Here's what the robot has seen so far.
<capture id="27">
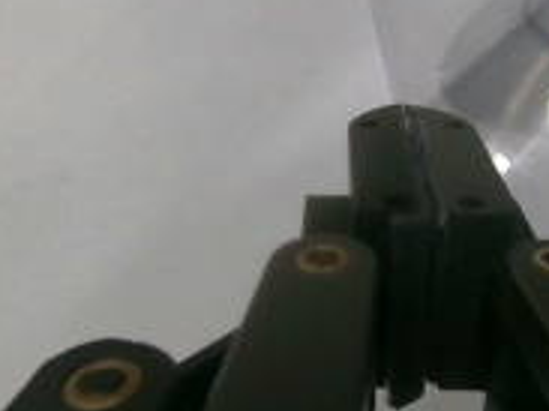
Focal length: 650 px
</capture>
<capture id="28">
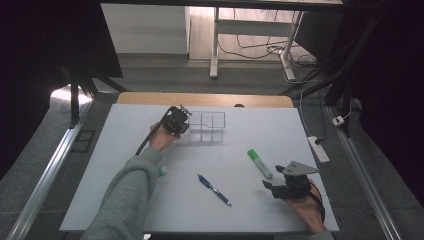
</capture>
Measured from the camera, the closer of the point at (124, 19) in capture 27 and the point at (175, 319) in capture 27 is the point at (175, 319) in capture 27.
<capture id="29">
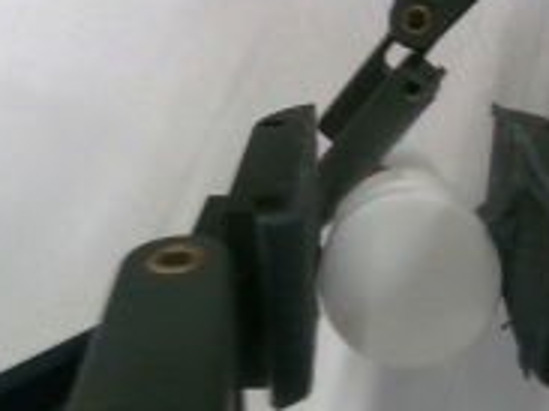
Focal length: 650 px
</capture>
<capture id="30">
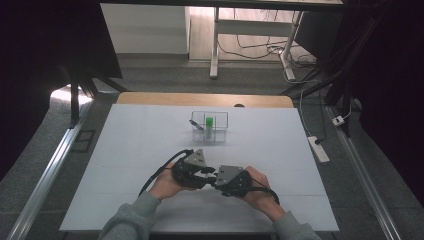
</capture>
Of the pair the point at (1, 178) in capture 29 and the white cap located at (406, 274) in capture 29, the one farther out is the point at (1, 178) in capture 29.
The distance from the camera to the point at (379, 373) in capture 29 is 172mm.
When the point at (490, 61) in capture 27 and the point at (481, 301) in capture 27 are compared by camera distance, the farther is the point at (490, 61) in capture 27.
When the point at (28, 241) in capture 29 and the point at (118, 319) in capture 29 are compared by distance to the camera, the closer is the point at (118, 319) in capture 29.
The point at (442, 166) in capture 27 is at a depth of 100mm.
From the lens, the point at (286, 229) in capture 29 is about 72mm away.
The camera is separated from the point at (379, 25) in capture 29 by 231mm.
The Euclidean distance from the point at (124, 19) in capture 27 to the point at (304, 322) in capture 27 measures 125mm.
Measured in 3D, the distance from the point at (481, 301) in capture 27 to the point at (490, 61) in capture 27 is 88mm.
